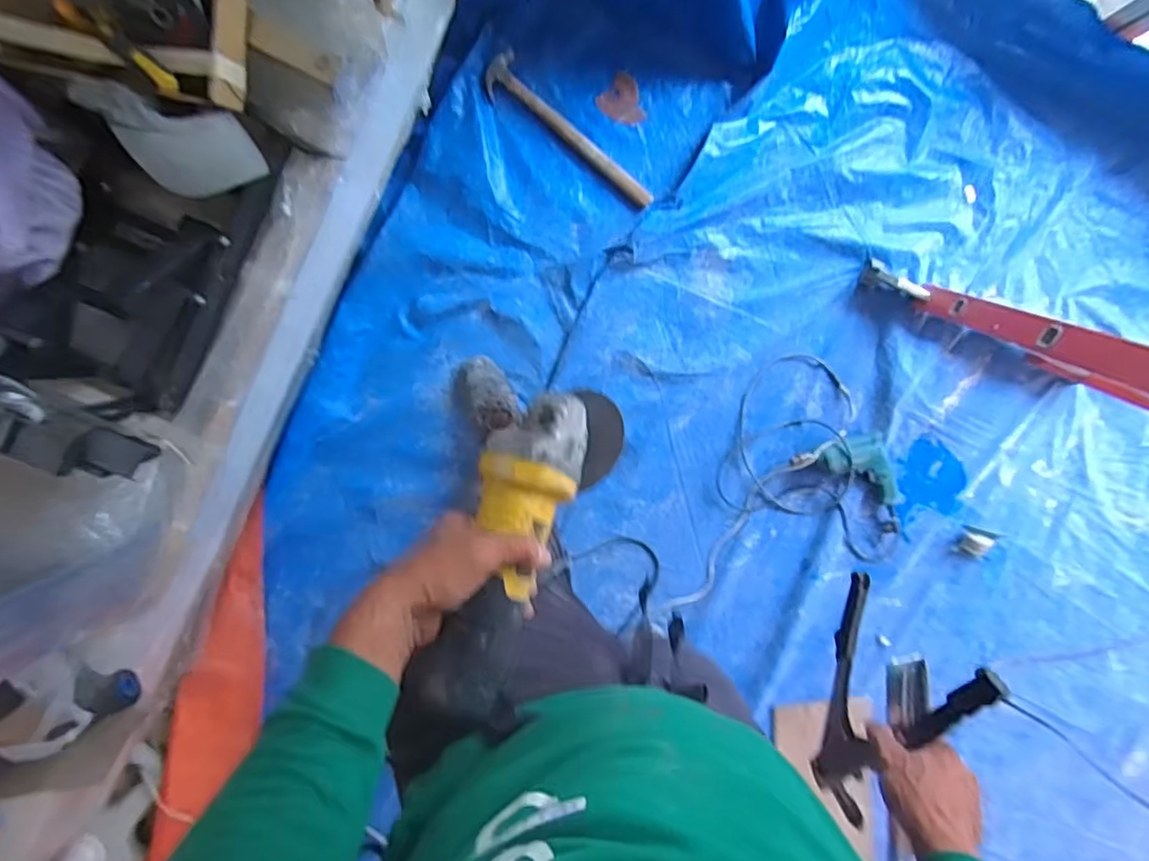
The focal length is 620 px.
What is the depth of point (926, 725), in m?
0.617
